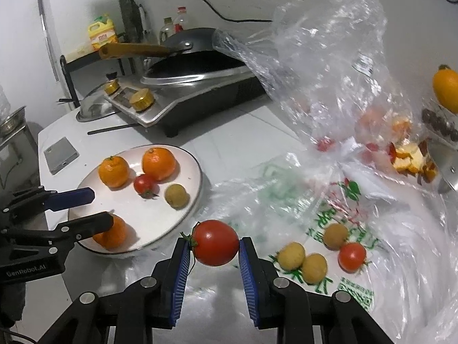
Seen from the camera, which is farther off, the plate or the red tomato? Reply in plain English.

The plate is deeper.

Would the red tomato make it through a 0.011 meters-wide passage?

no

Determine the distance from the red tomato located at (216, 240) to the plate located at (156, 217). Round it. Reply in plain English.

Roughly 0.13 meters.

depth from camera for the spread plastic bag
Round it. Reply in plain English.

It's roughly 0.15 meters from the lens.

